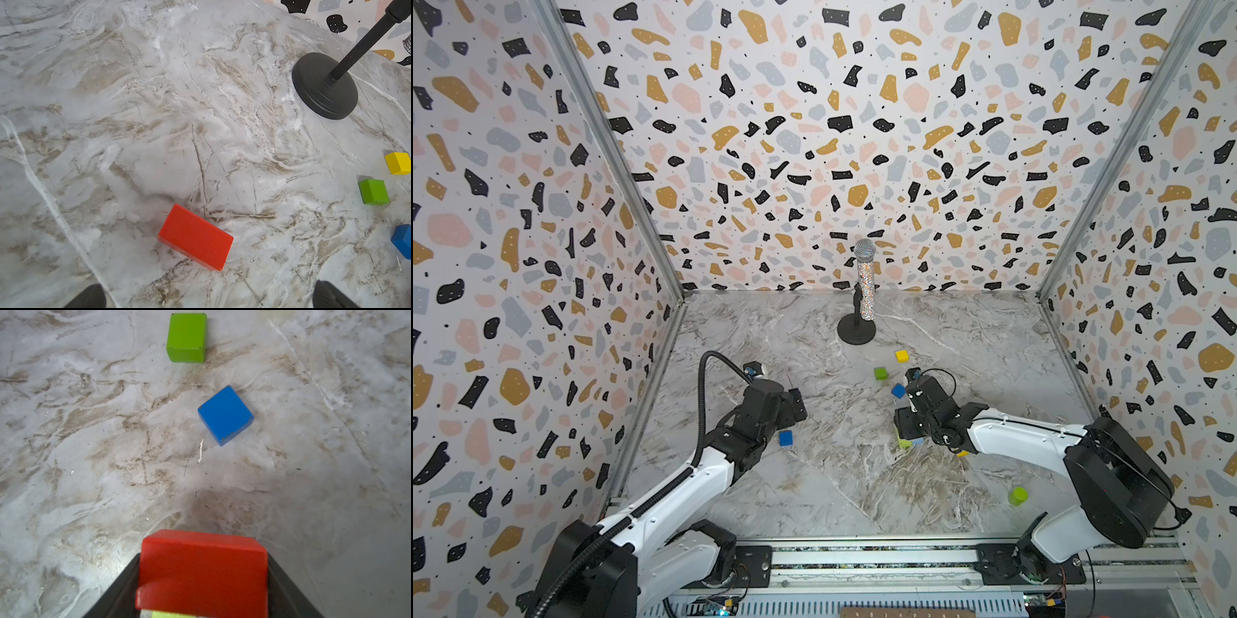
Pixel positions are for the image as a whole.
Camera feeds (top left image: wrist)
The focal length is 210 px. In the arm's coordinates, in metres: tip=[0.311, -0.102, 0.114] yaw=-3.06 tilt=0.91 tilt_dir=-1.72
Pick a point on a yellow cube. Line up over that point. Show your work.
Yellow cube: at (400, 163)
Spot straight below the gripper: (173, 288)
Gap right in the image: about 0.324 m
Gap up in the image: about 0.151 m
Image right, in the arm's axes = (cos(yaw), sin(yaw)) = (cos(-3.06), sin(-3.06)) = (-0.997, -0.082)
Image up, in the arm's axes = (-sin(yaw), cos(yaw)) = (0.082, -0.997)
Move = gap right * image right + gap up * image up = 0.324 * (-0.997, -0.082) + 0.151 * (0.082, -0.997) = (-0.311, -0.177) m
New position = tip + move = (0.311, -0.102) + (-0.311, -0.177) = (0.000, -0.279) m
Length of the move = sqrt((-0.311)^2 + (-0.177)^2) = 0.358 m
Lined up before the move (within 0.02 m)? 0.358 >= 0.02, so no
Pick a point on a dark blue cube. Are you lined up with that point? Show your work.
Dark blue cube: at (407, 241)
Spot straight below the gripper: (173, 288)
Gap right in the image: about 0.291 m
Gap up in the image: about 0.044 m
Image right, in the arm's axes = (cos(yaw), sin(yaw)) = (cos(-3.06), sin(-3.06)) = (-0.997, -0.082)
Image up, in the arm's axes = (-sin(yaw), cos(yaw)) = (0.082, -0.997)
Move = gap right * image right + gap up * image up = 0.291 * (-0.997, -0.082) + 0.044 * (0.082, -0.997) = (-0.287, -0.068) m
New position = tip + move = (0.311, -0.102) + (-0.287, -0.068) = (0.024, -0.170) m
Length of the move = sqrt((-0.287)^2 + (-0.068)^2) = 0.295 m
Lined up (within 0.02 m)? 0.295 >= 0.02, so no
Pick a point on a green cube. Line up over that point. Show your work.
Green cube: at (373, 191)
Spot straight below the gripper: (173, 288)
Gap right in the image: about 0.254 m
Gap up in the image: about 0.104 m
Image right, in the arm's axes = (cos(yaw), sin(yaw)) = (cos(-3.06), sin(-3.06)) = (-0.997, -0.082)
Image up, in the arm's axes = (-sin(yaw), cos(yaw)) = (0.082, -0.997)
Move = gap right * image right + gap up * image up = 0.254 * (-0.997, -0.082) + 0.104 * (0.082, -0.997) = (-0.245, -0.125) m
New position = tip + move = (0.311, -0.102) + (-0.245, -0.125) = (0.066, -0.227) m
Length of the move = sqrt((-0.245)^2 + (-0.125)^2) = 0.275 m
Lined up before the move (within 0.02 m)? 0.275 >= 0.02, so no
